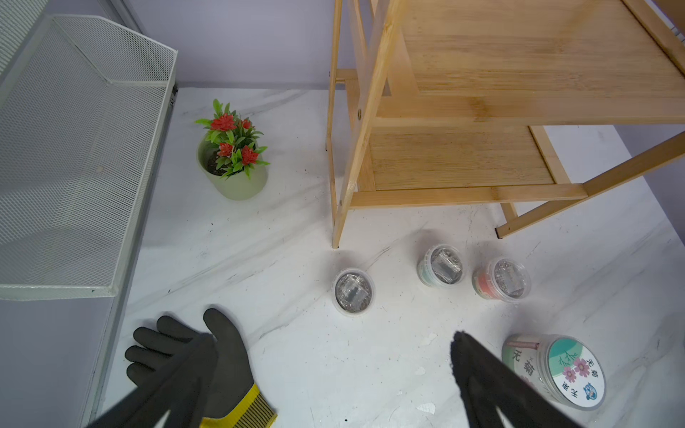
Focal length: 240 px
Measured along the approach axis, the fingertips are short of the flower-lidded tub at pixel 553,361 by 6 inches.
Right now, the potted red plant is 14 inches from the gripper tips.
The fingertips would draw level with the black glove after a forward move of 5 inches.
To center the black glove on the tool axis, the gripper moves 6 inches left and 12 inches down.
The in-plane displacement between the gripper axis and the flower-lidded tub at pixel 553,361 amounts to 12 inches right and 9 inches down.
